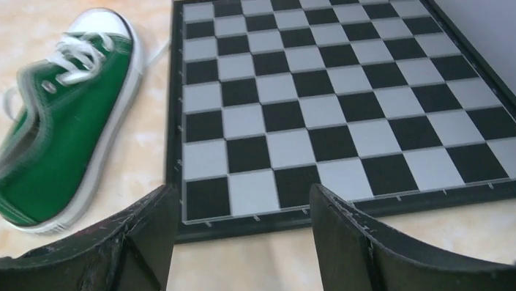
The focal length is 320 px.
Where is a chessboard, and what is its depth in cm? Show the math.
Location: (350, 81)
Edges: (168, 123), (500, 80)
Apparent size = sqrt((500 - 168)**2 + (123 - 80)**2) = 335 px
True size ~ 31.4 cm
Depth = focal length * true size / apparent size = 320 * 31.4 / 335 = 30.0 cm
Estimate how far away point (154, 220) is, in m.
0.113
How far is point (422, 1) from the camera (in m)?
0.380
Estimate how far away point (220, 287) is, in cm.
22.6
